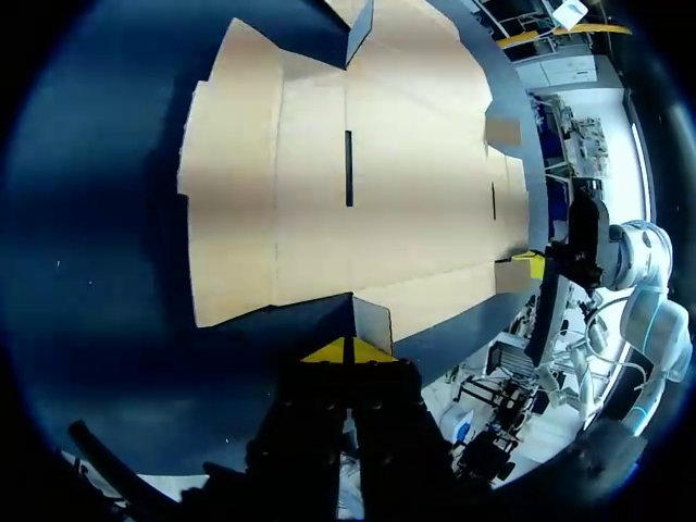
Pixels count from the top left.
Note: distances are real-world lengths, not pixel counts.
1. The point at (484, 124) is how far from the point at (488, 314)? A rough figure will do.
228 mm
2. Is the separation between the point at (484, 124) and the camera under 310 mm?
yes
3. I want to know how far the point at (363, 286) is from the point at (273, 126). A rough figure will do.
97 mm
4. Depth reading at the point at (488, 314)? A rough figure will do.
235 mm
5. Which is further into the scene, the point at (273, 126) or the point at (363, 286)?
the point at (363, 286)
6. How far do you reckon the point at (480, 374) is from the point at (534, 350)? A rough figure will do.
625 mm
